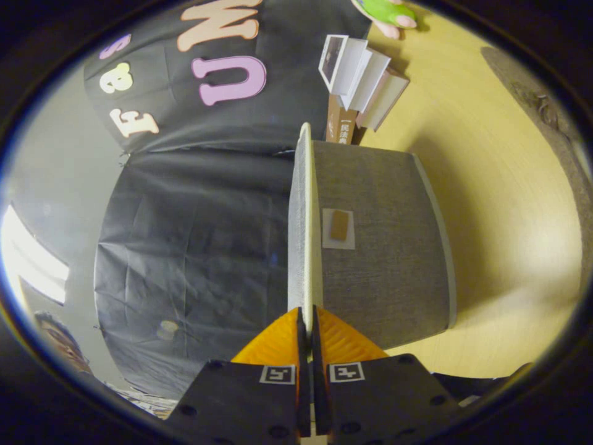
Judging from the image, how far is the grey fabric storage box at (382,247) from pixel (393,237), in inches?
0.7 inches or so.
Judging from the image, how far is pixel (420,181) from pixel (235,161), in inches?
39.0 inches or so.
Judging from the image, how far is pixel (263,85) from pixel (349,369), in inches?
38.1 inches or so.
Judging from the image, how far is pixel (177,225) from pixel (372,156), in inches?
37.3 inches or so.
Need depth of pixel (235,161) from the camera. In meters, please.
1.018 meters, roughly.
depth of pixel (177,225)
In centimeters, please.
Maybe 87.6 centimeters.
